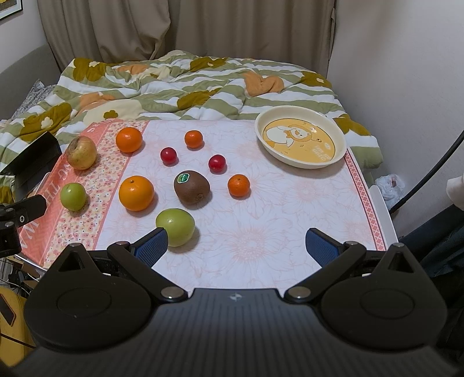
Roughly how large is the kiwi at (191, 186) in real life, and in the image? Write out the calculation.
Actual size ≈ 5.4 cm
Opposite edges: (181, 172), (201, 200)
Size in the image = √((201 − 181)² + (200 − 172)²) = 34 px
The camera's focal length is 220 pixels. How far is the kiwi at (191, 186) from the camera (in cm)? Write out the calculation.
Depth = focal length × actual size / size in the image = 220 × 5.4 / 34 = 34.9 cm
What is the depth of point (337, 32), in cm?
105.5
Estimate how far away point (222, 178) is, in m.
0.384
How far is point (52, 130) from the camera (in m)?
0.780
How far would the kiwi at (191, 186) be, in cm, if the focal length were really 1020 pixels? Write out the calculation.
Depth = focal length × actual size / size in the image = 1020 × 5.4 / 34 = 162.0 cm
